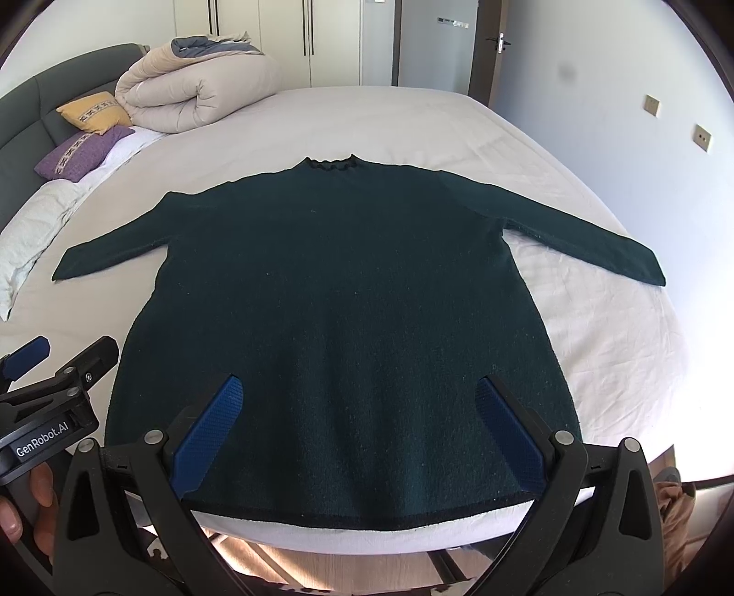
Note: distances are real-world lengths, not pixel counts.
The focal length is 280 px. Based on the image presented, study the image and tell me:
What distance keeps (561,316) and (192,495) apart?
52.2 cm

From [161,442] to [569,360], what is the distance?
1.368ft

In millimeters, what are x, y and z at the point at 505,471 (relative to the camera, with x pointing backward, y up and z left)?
(-221, -176, -140)

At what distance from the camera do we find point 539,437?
0.233 feet

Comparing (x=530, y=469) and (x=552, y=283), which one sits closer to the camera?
(x=530, y=469)

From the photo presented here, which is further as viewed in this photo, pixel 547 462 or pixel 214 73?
pixel 214 73

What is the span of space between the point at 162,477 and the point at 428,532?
0.256 m

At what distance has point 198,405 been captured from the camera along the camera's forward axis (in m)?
0.083

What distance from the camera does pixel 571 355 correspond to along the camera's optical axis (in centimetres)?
30.8

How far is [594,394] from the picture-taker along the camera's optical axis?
268 millimetres

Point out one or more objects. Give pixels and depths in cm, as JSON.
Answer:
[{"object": "hem", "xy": [367, 521], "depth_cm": 19.7}]

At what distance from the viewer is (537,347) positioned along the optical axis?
0.314 meters

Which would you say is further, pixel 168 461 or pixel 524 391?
pixel 524 391

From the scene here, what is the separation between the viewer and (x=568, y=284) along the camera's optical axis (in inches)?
15.22

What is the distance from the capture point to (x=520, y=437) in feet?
0.250

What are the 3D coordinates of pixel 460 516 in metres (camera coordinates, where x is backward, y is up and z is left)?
(-0.198, -0.208, -0.089)

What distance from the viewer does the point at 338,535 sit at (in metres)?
0.195

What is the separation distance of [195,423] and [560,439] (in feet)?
0.390
